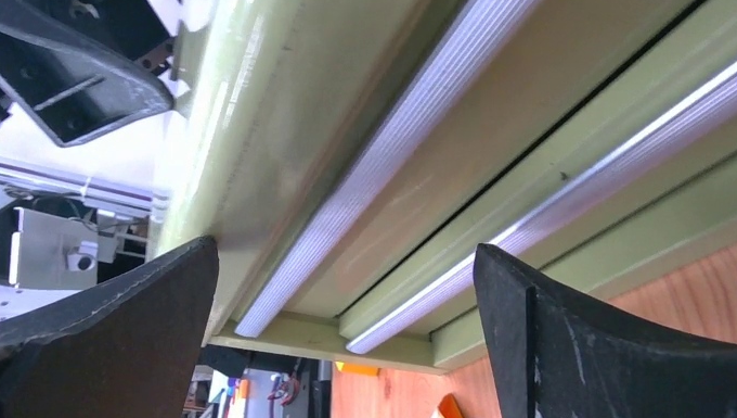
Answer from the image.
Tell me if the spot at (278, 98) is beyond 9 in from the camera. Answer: No.
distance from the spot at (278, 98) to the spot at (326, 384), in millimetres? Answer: 429
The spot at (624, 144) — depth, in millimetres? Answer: 127
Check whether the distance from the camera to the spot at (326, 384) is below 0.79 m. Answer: Yes.
